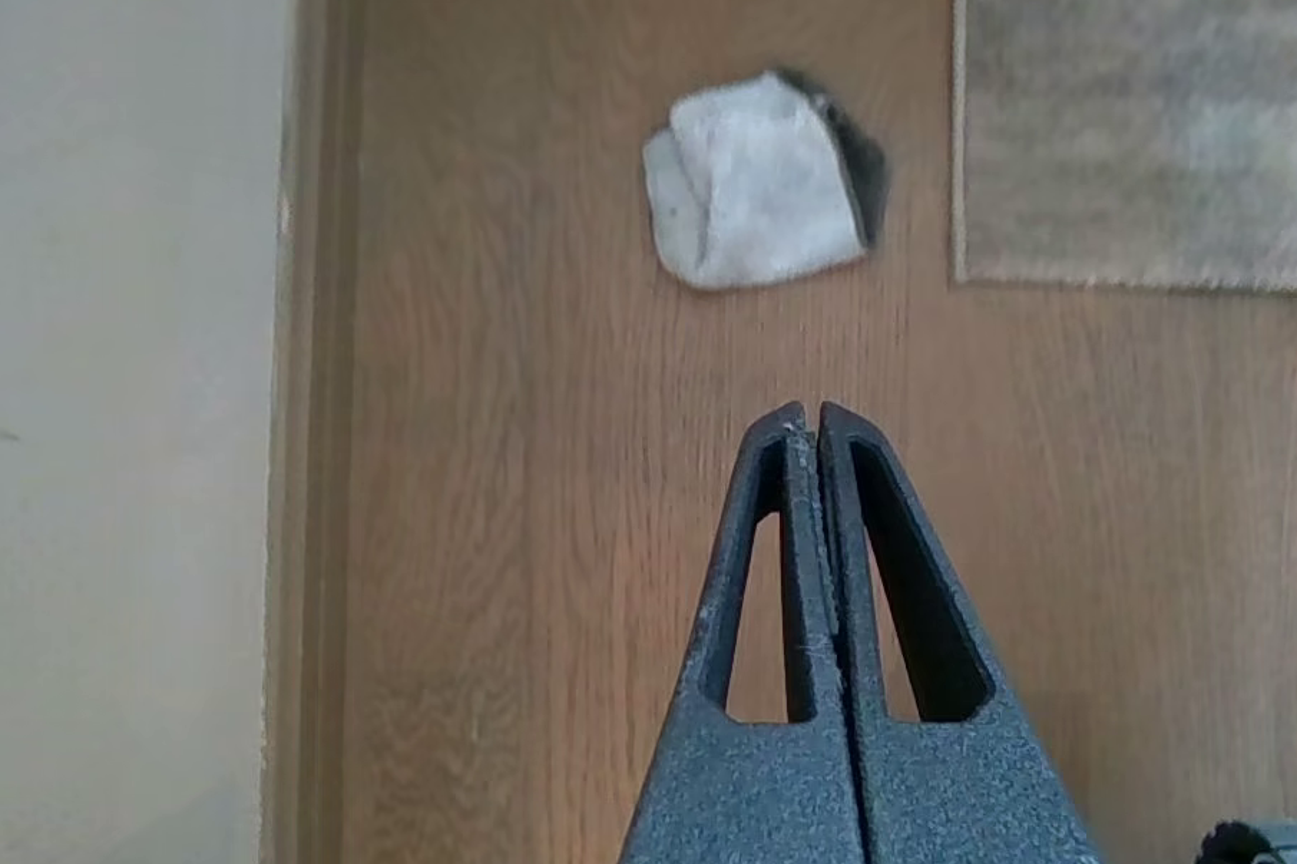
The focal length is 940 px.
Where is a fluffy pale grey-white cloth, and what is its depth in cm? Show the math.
Pixel: (753, 204)
Edge pixels: (651, 210), (846, 157)
Apparent size = √((846 − 651)² + (210 − 157)²) = 202 px
True size ≈ 12.6 cm
Depth = focal length × true size / apparent size = 940 × 12.6 / 202 = 58.6 cm
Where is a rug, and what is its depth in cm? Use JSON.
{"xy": [1256, 122], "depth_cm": 61.5}
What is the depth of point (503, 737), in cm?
61.9
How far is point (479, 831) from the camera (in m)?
0.618
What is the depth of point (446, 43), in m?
0.620
